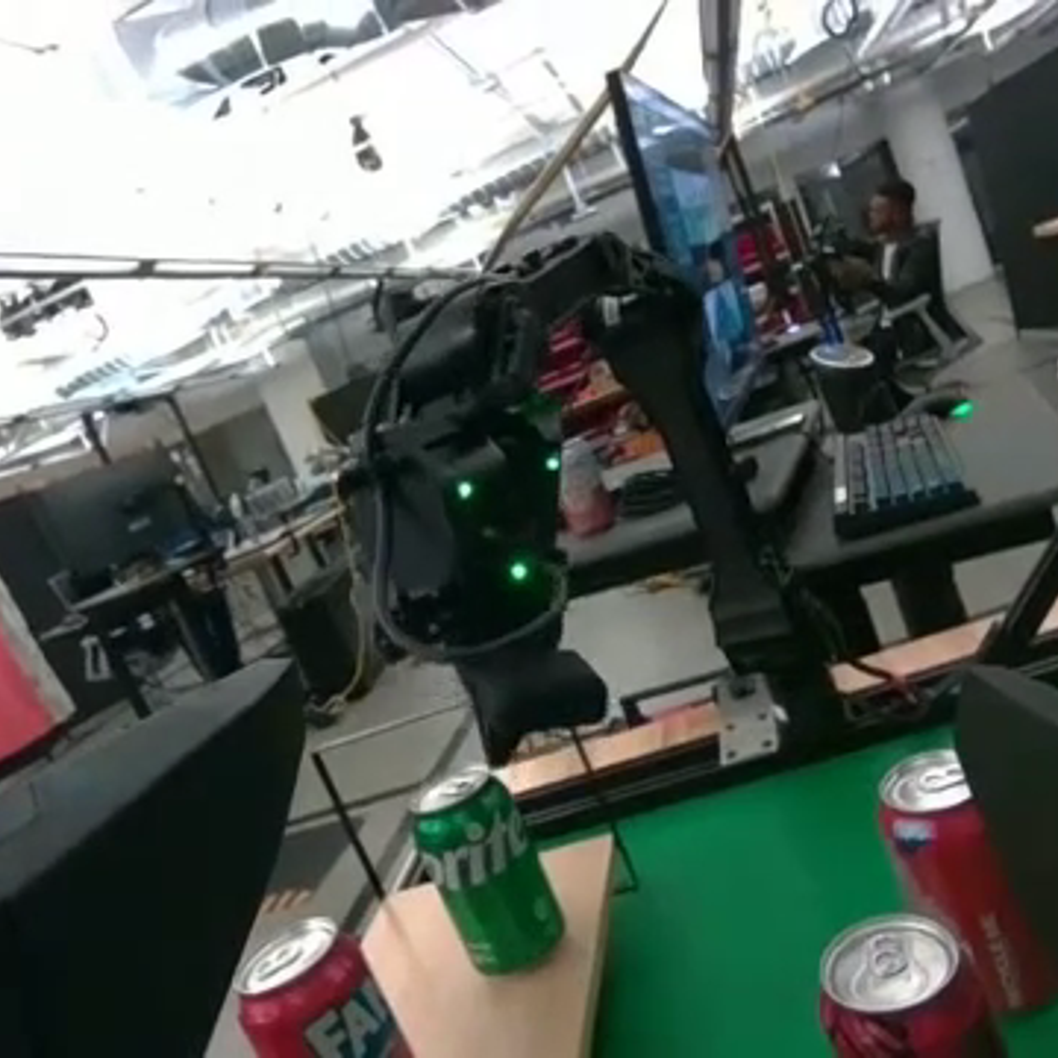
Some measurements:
**Question:** how long is the thing, the green Sprite can at (468, 824)
[inches] Roughly is fine. Just the number.
**Answer:** 5

**Question:** Could you tell me whether the green Sprite can at (468, 824) would fit into a gap 4 inches wide? (yes/no)
**Answer:** Yes

**Question:** What distance separates the red cola can at (900, 994) from the camera in inches? Roughly is fine. Just the number.
**Answer:** 14

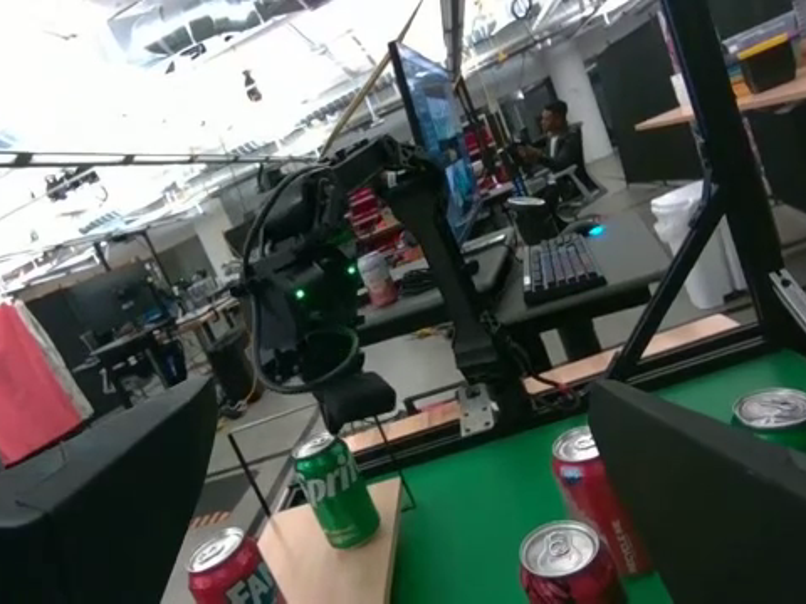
**Question:** What distance separates the red Coca-Cola can at (570, 576) from the camera in inches? Roughly is fine. Just the number.
**Answer:** 14

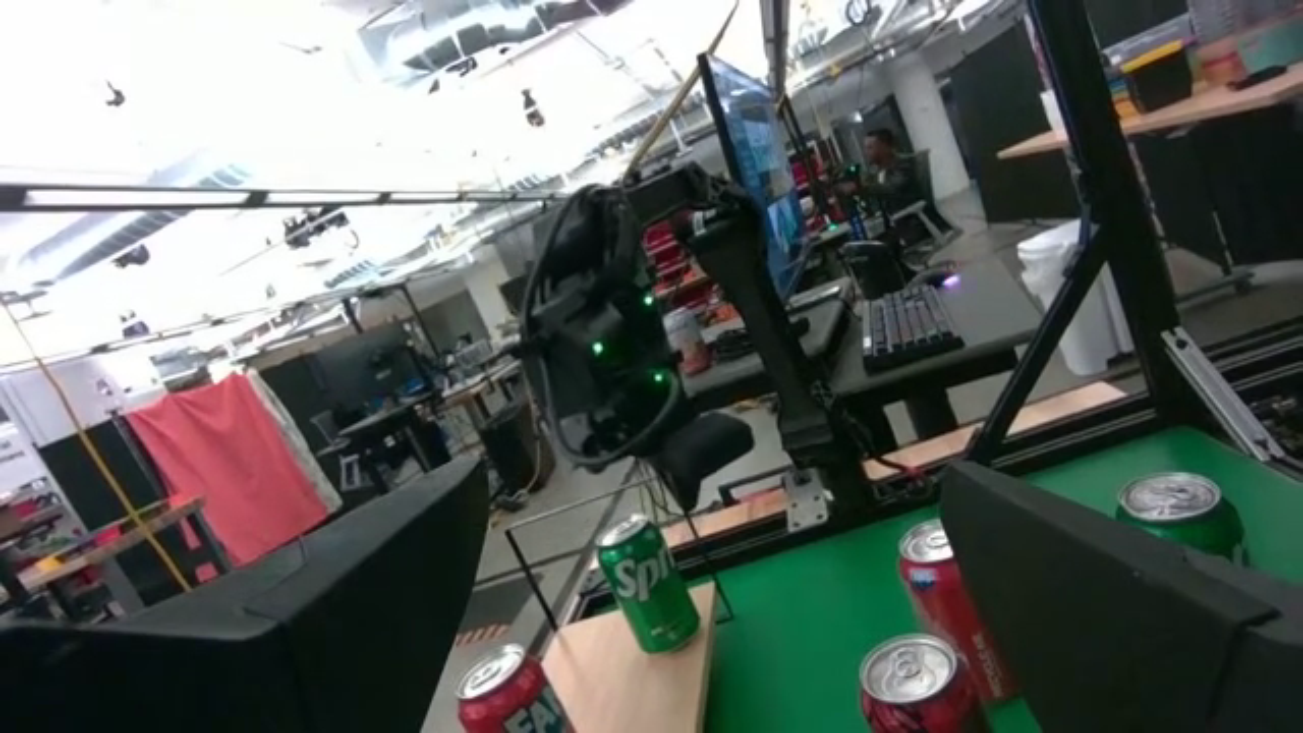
**Question:** What distance separates the red Coca-Cola can at (929, 569) from the camera in inches? Roughly is fine. Just the number.
**Answer:** 18

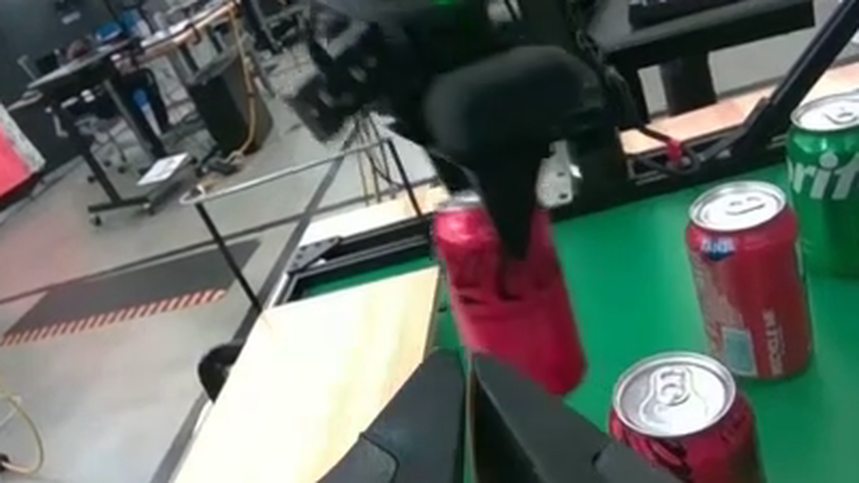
**Question:** What distance separates the red Coca-Cola can at (744, 227) from the camera in inches? Roughly is fine. Just the number.
**Answer:** 16

